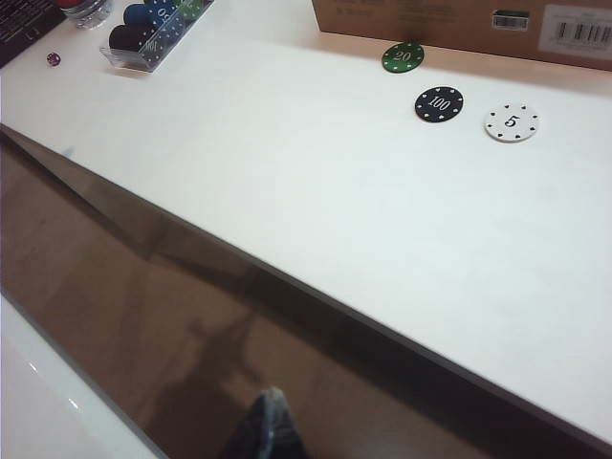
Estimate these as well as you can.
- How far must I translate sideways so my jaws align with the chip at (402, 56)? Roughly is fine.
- 3 inches to the right
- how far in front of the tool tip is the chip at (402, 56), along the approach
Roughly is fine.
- 15 inches
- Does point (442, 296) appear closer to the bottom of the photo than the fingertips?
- no
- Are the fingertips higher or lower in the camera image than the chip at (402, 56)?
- lower
